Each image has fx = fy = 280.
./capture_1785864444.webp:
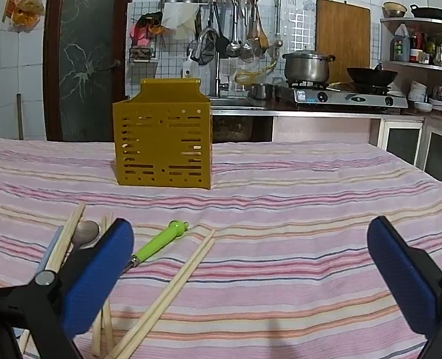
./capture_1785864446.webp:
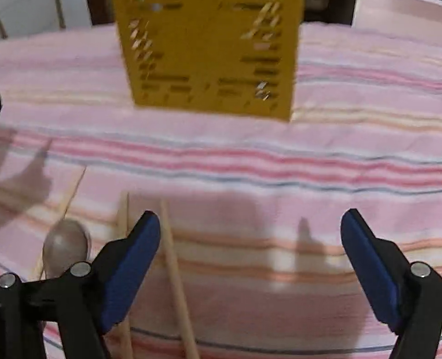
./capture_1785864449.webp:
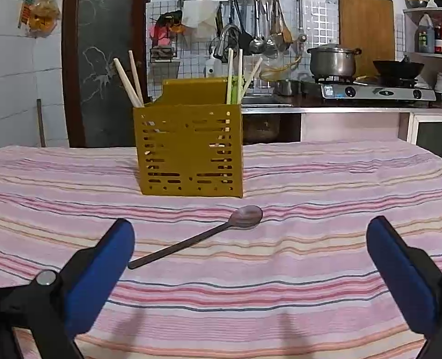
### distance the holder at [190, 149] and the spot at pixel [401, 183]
31.7 cm.

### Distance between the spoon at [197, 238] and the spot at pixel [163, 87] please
25.2 cm.

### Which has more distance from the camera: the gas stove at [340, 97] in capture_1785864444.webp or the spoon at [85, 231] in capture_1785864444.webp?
The gas stove.

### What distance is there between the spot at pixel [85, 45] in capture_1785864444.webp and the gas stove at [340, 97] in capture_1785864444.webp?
156.1 cm.

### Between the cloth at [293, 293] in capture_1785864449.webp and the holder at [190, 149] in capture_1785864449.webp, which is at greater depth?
The holder.

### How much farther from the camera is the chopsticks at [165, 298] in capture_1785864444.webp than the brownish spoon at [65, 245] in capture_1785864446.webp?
6.3 cm.

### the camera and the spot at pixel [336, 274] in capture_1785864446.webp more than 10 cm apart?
Yes.

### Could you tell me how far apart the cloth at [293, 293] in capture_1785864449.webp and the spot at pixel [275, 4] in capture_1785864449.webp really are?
162.3 cm.

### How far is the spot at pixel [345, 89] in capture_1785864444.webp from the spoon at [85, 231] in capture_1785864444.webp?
152.5 cm.

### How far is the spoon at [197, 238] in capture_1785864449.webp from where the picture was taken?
29.7 cm.

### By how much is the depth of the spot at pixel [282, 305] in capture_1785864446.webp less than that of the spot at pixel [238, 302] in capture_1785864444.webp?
8.3 cm.

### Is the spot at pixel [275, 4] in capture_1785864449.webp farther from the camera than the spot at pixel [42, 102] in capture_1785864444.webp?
No.

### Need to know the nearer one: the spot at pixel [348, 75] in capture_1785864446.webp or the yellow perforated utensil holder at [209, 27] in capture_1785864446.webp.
The yellow perforated utensil holder at [209, 27] in capture_1785864446.webp.

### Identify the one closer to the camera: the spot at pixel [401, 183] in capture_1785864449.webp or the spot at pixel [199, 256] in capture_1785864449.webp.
The spot at pixel [199, 256] in capture_1785864449.webp.

